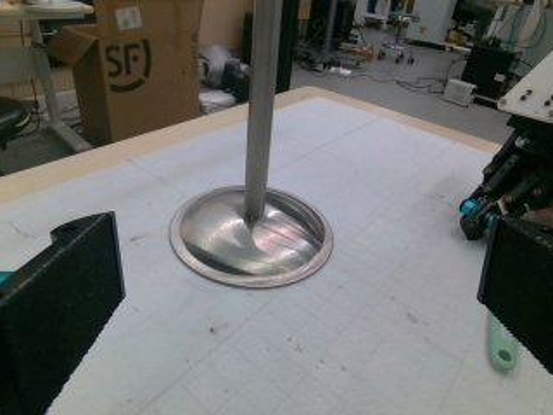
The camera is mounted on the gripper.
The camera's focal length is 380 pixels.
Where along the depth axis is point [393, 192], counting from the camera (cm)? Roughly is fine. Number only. 44
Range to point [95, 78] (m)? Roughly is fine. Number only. 1.52
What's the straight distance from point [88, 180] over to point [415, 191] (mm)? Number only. 371
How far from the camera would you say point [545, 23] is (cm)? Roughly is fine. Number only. 333
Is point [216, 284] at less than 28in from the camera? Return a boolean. true
